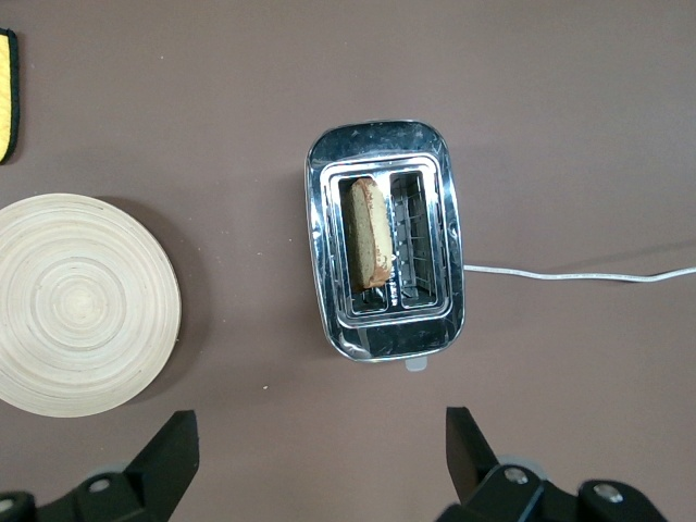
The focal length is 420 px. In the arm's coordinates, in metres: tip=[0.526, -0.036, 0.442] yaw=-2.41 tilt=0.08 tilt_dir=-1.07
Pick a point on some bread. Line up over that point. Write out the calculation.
Bread: at (368, 233)
Where the gripper would land: (333, 312)
Error right in the picture ≈ 0.035 m
Error up in the picture ≈ 0.078 m
Picture right, in the arm's axes = (cos(yaw), sin(yaw)) = (cos(-2.41), sin(-2.41)) = (-0.744, -0.668)
Picture up, in the arm's axes = (-sin(yaw), cos(yaw)) = (0.668, -0.744)
Move = error right × picture right + error up × picture up = 0.035 × (-0.744, -0.668) + 0.078 × (0.668, -0.744) = (0.026, -0.081) m
Goal = tip + move = (0.526, -0.036) + (0.026, -0.081) = (0.552, -0.117) m
Length of the move = √(0.026² + (-0.081)²) = 0.085 m
Lined up to begin with (within 0.02 m)? 0.085 ≥ 0.02, so no
